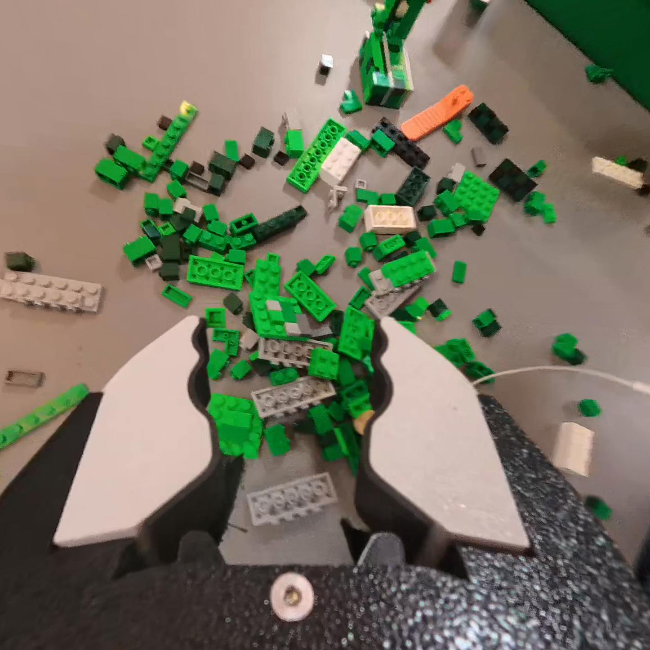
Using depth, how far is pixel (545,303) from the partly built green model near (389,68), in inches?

8.4 in

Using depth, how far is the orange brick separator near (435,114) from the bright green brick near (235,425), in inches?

11.1 in

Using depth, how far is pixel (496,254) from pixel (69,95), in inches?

12.4 in

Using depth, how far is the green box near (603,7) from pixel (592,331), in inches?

11.4 in

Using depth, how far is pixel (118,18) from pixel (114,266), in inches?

7.1 in

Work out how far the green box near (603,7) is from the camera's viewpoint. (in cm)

36.3 cm

